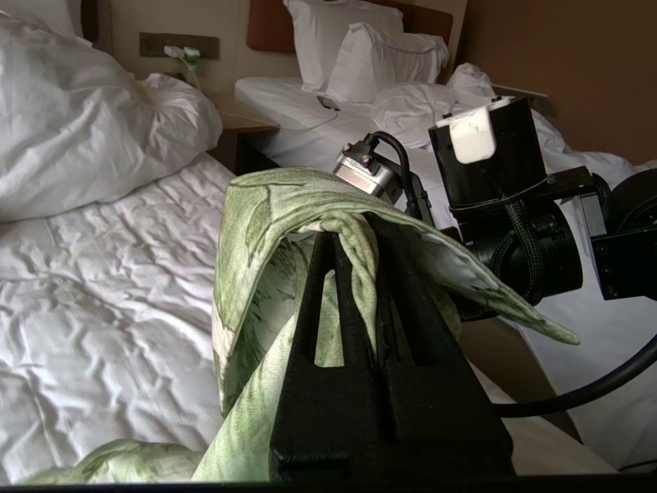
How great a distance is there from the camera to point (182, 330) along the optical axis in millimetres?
661

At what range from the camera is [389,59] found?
1.968 metres

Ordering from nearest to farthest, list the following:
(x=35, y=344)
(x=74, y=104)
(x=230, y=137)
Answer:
(x=35, y=344), (x=74, y=104), (x=230, y=137)

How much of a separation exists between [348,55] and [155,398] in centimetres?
172.7

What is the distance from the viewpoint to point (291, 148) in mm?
1831

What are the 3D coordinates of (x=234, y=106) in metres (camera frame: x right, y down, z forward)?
(-0.417, -0.610, 1.924)

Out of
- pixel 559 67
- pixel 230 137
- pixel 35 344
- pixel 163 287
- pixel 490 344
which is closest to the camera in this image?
pixel 35 344

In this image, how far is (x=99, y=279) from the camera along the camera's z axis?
72.1 centimetres

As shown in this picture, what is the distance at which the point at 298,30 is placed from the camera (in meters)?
1.995

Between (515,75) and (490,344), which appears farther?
(515,75)

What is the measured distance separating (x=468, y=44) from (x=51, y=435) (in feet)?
8.336

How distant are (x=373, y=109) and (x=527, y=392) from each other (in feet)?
3.848

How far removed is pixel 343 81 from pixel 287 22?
1.563 ft

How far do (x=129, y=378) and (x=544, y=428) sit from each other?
23.20 inches

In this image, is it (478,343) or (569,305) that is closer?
(569,305)

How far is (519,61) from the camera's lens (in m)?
2.215

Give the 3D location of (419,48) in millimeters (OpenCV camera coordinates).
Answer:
(425, -941, 2125)

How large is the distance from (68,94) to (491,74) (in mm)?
2106

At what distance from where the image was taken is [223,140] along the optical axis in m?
1.783

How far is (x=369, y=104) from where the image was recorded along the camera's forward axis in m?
1.958

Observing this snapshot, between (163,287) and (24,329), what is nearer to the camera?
(24,329)

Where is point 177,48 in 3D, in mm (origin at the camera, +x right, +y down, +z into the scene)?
(-624, -814, 1798)

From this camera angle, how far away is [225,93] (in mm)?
2039
